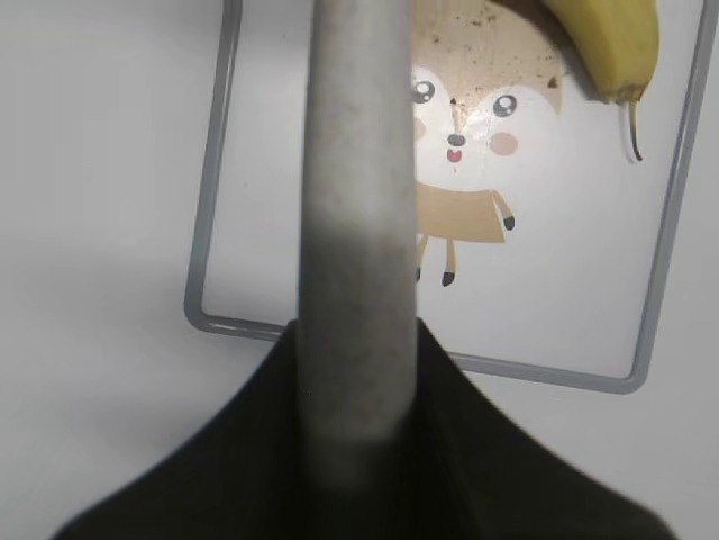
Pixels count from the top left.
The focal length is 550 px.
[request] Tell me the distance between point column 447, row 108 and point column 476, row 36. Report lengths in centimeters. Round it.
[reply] My estimate is 3 centimeters.
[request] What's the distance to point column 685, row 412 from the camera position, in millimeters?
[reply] Point column 685, row 412 sits about 271 millimeters away.
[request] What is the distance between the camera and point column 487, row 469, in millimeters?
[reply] Its depth is about 66 millimeters.
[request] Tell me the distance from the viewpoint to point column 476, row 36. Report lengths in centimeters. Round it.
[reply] It's roughly 25 centimeters from the lens.
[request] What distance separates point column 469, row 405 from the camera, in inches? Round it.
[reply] Somewhere near 3 inches.
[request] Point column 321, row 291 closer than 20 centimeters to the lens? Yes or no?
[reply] Yes.
